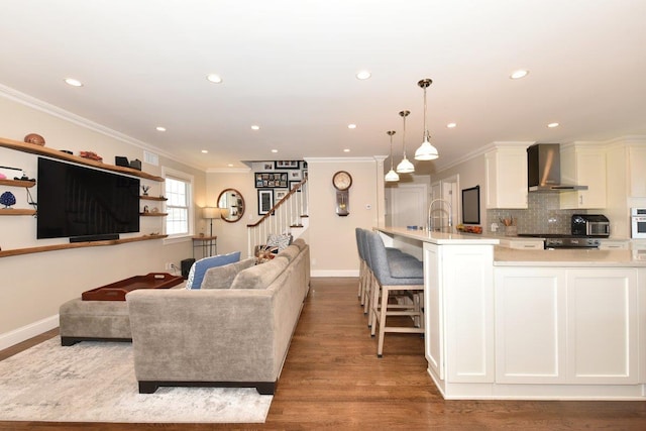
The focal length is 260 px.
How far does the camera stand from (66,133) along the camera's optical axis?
3117 millimetres

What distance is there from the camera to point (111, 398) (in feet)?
5.87

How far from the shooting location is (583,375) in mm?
1729

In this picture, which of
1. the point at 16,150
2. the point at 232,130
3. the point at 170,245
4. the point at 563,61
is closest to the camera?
the point at 563,61

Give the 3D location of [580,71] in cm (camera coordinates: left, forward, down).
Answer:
(-221, 224, -123)

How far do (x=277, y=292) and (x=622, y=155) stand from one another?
5.69 m

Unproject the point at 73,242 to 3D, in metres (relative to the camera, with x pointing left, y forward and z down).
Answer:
(2.92, 3.07, 0.32)

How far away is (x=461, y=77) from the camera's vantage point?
2.34m

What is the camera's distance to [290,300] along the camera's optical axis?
7.95 feet

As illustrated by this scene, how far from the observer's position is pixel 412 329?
2.42m

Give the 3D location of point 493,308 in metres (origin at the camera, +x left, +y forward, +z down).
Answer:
(-1.13, 1.75, 0.62)

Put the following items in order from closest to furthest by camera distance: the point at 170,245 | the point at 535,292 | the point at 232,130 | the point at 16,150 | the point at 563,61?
the point at 535,292 < the point at 563,61 < the point at 16,150 < the point at 232,130 < the point at 170,245

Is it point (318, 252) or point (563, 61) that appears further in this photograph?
point (318, 252)

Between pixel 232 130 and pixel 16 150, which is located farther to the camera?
pixel 232 130

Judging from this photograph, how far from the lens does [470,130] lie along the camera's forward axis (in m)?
3.80

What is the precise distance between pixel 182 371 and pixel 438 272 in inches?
75.0

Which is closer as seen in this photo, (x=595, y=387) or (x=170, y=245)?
(x=595, y=387)

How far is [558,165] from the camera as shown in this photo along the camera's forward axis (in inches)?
176

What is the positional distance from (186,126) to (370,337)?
352 centimetres

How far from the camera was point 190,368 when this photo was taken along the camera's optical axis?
182 centimetres

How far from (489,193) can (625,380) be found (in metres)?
3.37

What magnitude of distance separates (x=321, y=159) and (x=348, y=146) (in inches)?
36.6

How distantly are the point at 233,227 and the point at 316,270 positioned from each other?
259 cm
